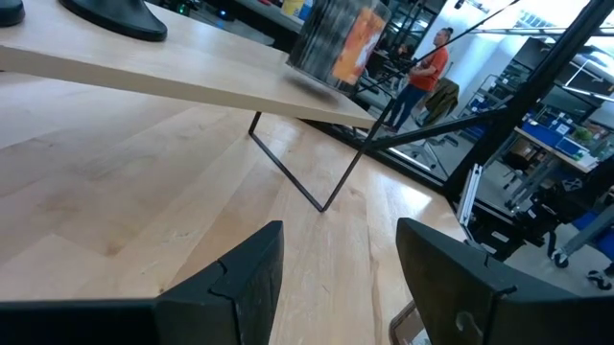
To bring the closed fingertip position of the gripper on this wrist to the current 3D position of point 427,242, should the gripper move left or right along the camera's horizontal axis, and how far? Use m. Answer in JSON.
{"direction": "right", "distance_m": 0.022}

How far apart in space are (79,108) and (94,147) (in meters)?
0.080

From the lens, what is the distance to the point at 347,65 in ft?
0.959

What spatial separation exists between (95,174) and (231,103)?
0.172 meters

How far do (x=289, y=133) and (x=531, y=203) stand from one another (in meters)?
0.666

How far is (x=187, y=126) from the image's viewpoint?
1.484 feet

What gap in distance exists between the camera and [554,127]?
3294 millimetres

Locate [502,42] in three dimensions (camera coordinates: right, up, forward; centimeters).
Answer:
(225.8, 156.2, 359.5)

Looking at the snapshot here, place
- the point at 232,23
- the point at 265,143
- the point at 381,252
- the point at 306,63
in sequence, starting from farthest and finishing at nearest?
the point at 232,23, the point at 265,143, the point at 381,252, the point at 306,63

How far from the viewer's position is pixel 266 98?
0.797ft

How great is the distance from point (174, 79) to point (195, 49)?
0.090 m

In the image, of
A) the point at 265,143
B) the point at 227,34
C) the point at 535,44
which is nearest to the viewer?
the point at 227,34

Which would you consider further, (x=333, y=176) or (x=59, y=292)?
(x=333, y=176)

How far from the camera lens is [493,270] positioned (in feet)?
0.220

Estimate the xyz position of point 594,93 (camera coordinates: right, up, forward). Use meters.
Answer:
(3.235, 0.938, 3.487)

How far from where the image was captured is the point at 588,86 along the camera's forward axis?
11.583 ft

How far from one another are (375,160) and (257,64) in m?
0.478

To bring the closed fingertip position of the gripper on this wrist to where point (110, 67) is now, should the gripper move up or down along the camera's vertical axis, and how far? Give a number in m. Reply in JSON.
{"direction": "up", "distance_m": 0.076}

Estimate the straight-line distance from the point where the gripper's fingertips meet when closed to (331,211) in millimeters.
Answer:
340

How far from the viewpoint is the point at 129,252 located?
0.799 feet

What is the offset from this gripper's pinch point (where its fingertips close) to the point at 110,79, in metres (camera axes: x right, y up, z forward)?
(-0.116, 0.071, 0.054)

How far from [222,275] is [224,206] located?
0.289m

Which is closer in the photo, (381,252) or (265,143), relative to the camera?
(381,252)

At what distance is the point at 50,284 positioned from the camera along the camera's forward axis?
0.199 meters

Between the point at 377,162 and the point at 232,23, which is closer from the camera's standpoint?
the point at 377,162

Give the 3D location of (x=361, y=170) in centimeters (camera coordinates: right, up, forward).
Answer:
(10.8, 1.2, 64.7)

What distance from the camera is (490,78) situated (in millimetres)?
3719
